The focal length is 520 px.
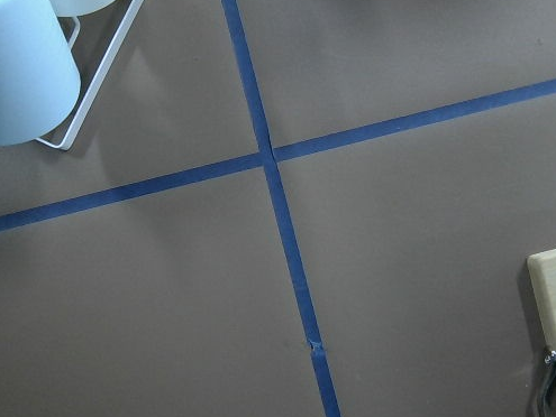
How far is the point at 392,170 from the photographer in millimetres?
359

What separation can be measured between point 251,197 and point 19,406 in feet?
0.680

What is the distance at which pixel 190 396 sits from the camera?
1.153 feet

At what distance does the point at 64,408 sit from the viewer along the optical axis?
348 mm

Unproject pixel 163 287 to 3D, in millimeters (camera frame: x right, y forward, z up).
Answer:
(-77, 352, -53)

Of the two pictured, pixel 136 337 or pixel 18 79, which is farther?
pixel 136 337

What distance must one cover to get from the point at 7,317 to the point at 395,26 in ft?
1.084

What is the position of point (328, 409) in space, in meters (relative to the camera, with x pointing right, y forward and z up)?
(0.034, 0.356, -0.135)

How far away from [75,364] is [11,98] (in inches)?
7.57

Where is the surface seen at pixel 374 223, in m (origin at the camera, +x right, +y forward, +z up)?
(0.066, 0.358, -0.010)

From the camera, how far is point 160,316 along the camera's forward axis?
1.153ft

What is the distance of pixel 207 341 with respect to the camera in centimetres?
35.2

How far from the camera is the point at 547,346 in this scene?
1.183ft

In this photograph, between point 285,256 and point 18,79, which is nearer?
point 18,79

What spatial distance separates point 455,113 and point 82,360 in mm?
303

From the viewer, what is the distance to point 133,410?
1.148 ft

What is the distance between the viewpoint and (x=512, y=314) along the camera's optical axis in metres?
0.361

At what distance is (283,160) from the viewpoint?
0.357 meters

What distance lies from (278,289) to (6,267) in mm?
183

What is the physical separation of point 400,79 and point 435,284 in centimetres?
14.3
